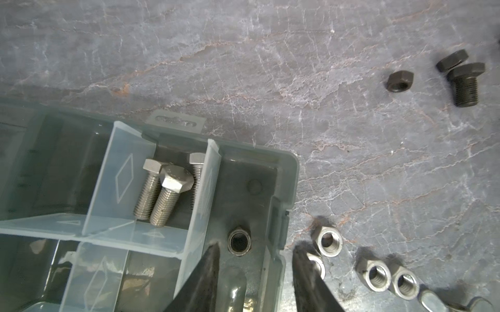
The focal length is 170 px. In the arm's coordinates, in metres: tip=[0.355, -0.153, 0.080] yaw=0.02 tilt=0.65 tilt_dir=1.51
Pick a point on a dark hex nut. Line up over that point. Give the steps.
Dark hex nut: at (239, 241)
Going straight down, the gripper lands at: (249, 226)
Offset right in the picture ≈ -0.009 m
Offset up in the picture ≈ -0.012 m
Picture right, in the arm's axes = (cos(yaw), sin(yaw)) = (cos(0.02), sin(0.02)) = (1.000, 0.020)
Picture up, in the arm's axes = (-sin(yaw), cos(yaw)) = (-0.020, 1.000)
Move = offset right · picture right + offset up · picture up = -0.009 · (1.000, 0.020) + (-0.012) · (-0.020, 1.000) = (-0.009, -0.012) m
New position = tip + move = (0.355, -0.153) + (-0.009, -0.012) = (0.346, -0.165) m
Length of the move = √((-0.009)² + (-0.012)²) = 0.015 m
Lined up before moving (within 0.02 m)? 0.015 < 0.02, so yes
